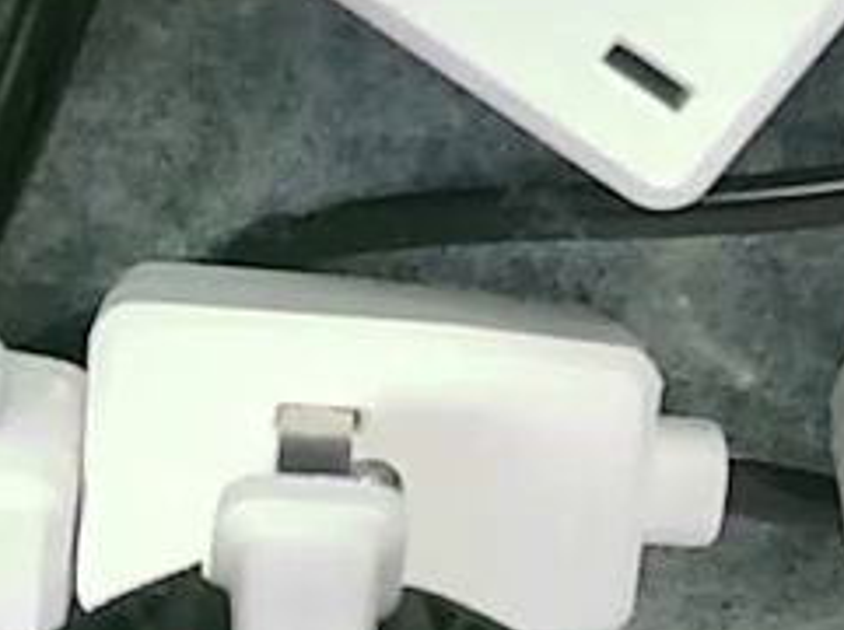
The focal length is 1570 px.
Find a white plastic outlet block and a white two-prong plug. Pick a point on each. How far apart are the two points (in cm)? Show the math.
White plastic outlet block: at (506, 449), depth ≈ 14.3 cm
White two-prong plug: at (313, 554), depth ≈ 11.7 cm
Gap in the image plane ≈ 1.7 cm
Depth gap = 14.3 - 11.7 = 2.6 cm
Total distance = √(gap in the image plane² + depth gap²) = √(1.7² + 2.6²) = 3.1 cm
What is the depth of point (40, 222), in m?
0.153
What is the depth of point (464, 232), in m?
0.145
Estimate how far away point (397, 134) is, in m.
0.143
